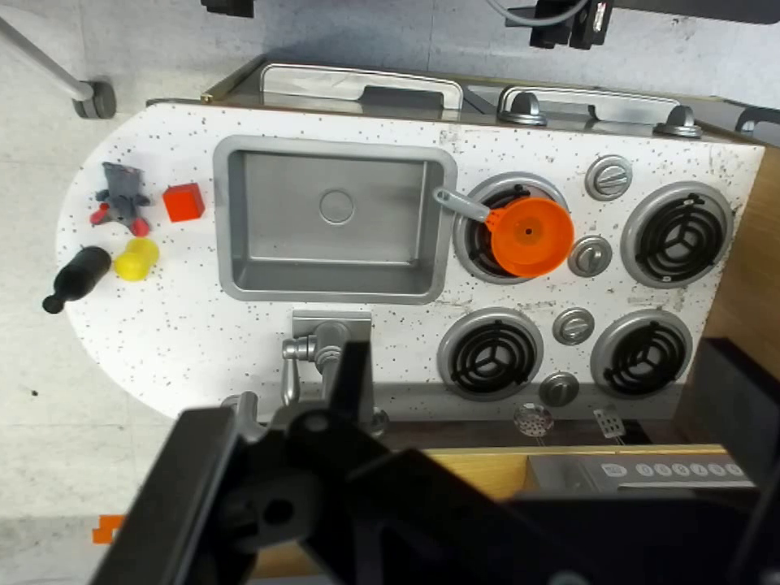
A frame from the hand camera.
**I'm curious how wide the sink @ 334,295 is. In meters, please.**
0.250 meters wide.

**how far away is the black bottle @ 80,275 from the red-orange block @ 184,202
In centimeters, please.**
Straight line: 12.5 centimeters.

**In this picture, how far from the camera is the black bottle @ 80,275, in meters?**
Approximately 0.585 meters.

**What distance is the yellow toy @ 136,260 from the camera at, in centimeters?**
Somewhere near 60.7 centimeters.

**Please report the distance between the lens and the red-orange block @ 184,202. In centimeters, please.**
That's 58.3 centimeters.

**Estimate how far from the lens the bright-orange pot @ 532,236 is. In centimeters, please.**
Close to 64.5 centimeters.

